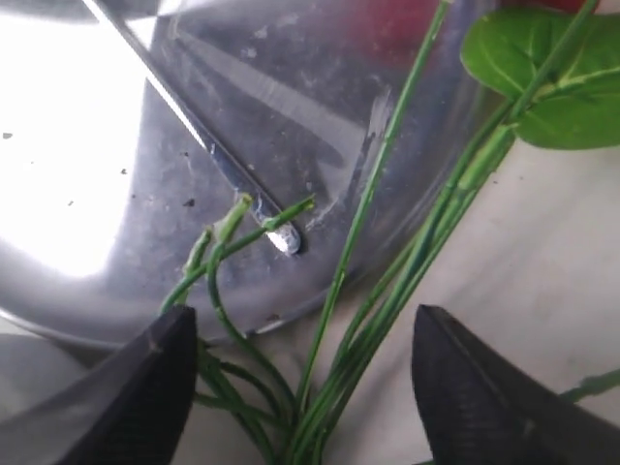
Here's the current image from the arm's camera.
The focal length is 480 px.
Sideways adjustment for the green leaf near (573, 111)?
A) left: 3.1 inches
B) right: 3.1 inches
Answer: B
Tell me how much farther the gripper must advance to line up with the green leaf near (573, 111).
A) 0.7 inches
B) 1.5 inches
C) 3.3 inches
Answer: B
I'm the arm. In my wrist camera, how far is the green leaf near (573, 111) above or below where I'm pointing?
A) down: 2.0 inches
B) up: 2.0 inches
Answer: B
